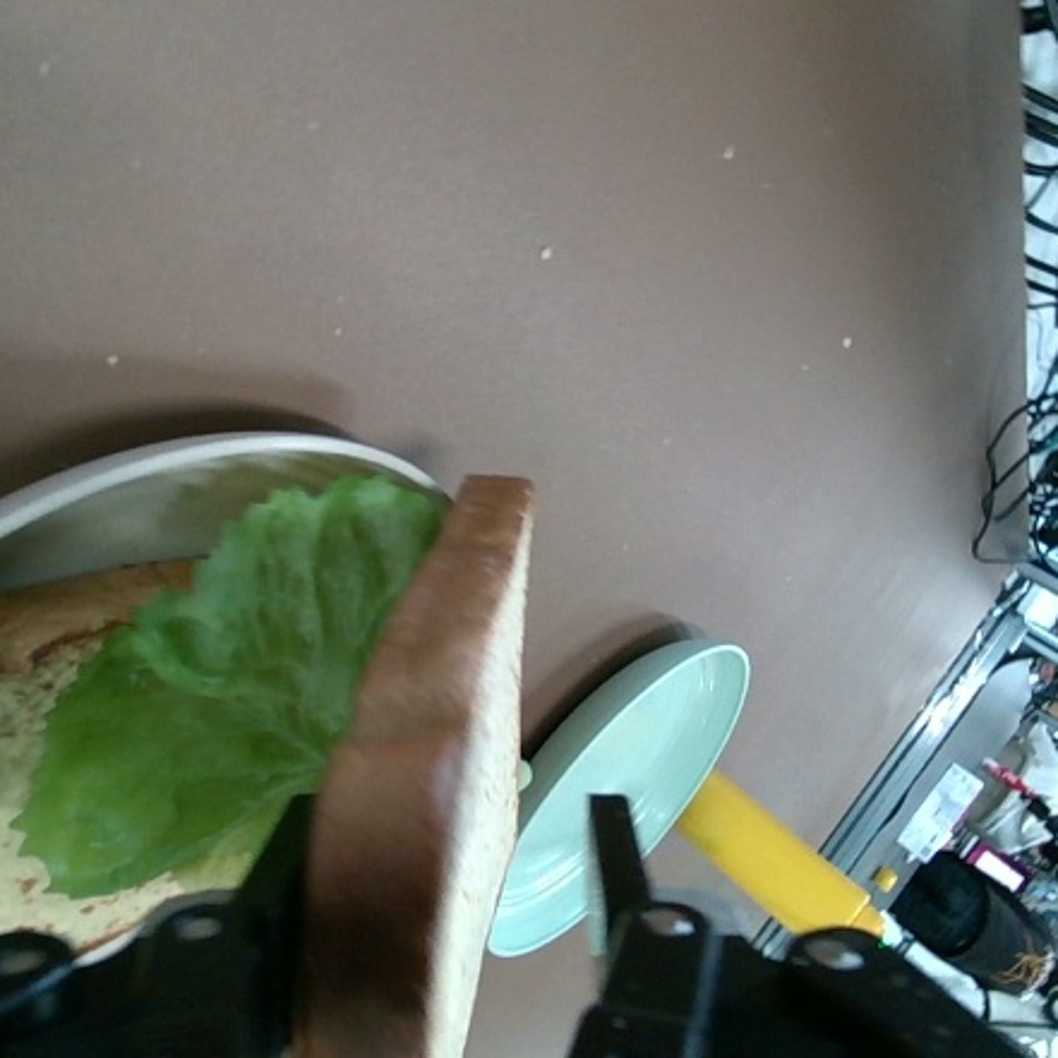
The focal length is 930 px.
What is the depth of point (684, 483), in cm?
40.7
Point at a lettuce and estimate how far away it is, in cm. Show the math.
Location: (205, 716)
Edge pixels: (57, 891), (402, 489)
Apparent span = sqrt((402 - 57)**2 + (891 - 489)**2) = 530 px
True span ~ 10.1 cm
Distance = focal length * true span / apparent span = 930 * 10.1 / 530 = 17.7 cm
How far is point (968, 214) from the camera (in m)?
0.487
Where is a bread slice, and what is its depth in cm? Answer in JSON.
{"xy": [411, 840], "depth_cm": 12.0}
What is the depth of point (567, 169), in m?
0.254
